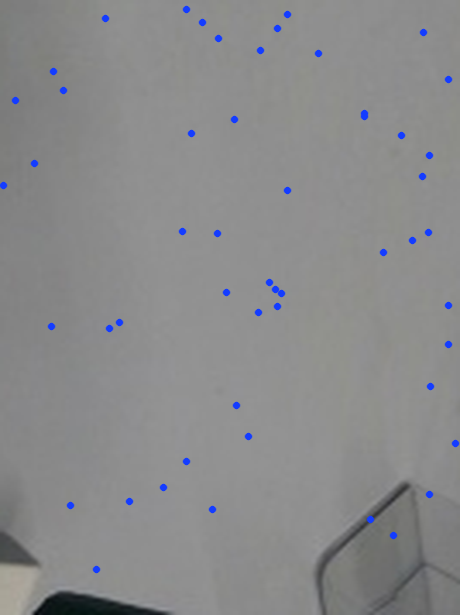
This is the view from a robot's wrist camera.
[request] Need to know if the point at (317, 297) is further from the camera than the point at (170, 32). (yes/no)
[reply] Yes.
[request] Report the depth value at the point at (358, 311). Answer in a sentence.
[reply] The depth is 27.6 centimetres.
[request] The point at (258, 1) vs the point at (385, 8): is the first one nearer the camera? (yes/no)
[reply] Yes.
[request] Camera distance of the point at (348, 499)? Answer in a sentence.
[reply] The depth is 29.6 centimetres.
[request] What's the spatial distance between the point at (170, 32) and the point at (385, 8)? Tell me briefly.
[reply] 9.5 centimetres
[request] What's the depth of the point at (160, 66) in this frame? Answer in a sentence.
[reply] I'd say 19.5 centimetres.
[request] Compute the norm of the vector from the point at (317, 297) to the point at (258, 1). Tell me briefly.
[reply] About 10.1 centimetres apart.
